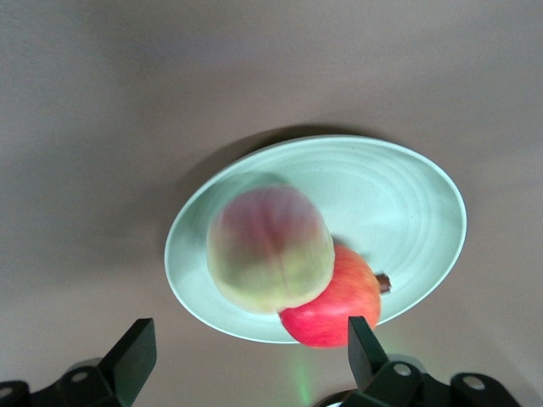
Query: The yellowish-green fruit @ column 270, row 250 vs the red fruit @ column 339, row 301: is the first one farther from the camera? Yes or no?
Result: No.
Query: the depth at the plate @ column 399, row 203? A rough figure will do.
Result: 25 centimeters.
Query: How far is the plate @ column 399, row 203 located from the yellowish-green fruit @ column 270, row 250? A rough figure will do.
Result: 12 centimeters.
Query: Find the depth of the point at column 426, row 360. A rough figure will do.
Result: 44 centimeters.
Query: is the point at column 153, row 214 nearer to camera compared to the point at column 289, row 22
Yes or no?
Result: No.
